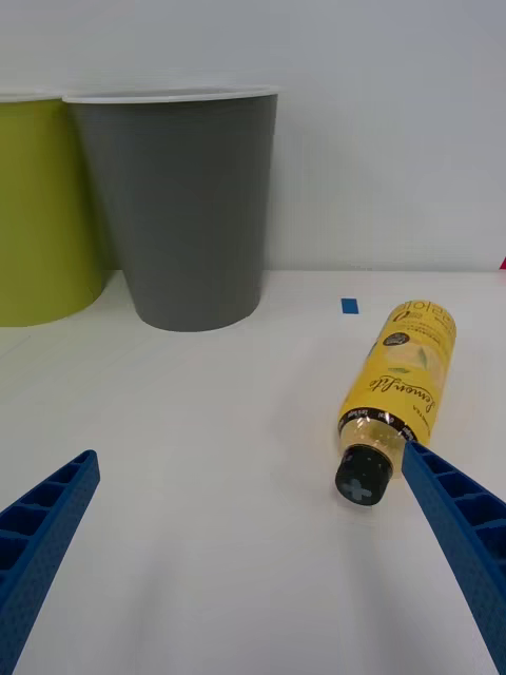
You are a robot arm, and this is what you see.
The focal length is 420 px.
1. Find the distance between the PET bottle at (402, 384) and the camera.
Approximately 28.3 cm.
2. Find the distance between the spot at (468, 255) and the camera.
Approximately 56.0 cm.
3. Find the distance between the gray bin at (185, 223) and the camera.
Approximately 38.3 cm.
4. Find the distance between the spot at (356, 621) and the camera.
Approximately 21.8 cm.
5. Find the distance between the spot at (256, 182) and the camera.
Approximately 40.1 cm.
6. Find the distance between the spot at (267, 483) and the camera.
Approximately 29.3 cm.
